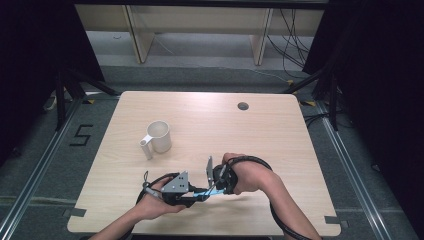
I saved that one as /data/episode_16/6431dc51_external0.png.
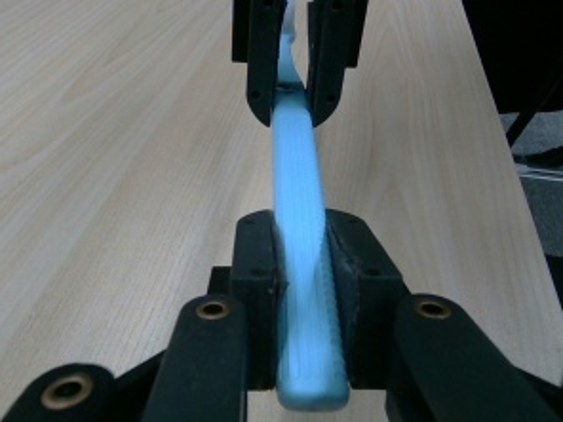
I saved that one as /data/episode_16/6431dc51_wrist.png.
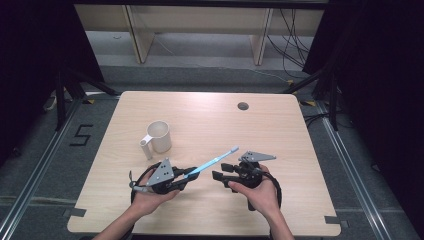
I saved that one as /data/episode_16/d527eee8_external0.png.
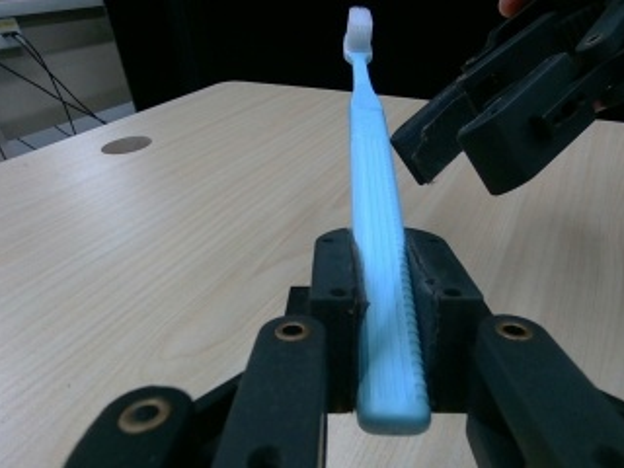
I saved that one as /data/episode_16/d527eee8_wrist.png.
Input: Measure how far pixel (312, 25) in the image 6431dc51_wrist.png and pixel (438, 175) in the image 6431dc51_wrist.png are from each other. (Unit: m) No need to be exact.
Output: About 0.11 meters
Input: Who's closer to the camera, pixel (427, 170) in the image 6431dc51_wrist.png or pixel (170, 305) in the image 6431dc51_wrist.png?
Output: Pixel (170, 305) in the image 6431dc51_wrist.png
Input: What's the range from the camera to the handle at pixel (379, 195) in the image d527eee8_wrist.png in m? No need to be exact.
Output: About 0.10 meters
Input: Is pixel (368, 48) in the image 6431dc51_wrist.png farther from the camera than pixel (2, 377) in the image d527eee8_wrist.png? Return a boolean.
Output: True
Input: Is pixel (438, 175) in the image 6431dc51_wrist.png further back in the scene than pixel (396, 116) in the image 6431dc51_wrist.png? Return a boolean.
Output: False
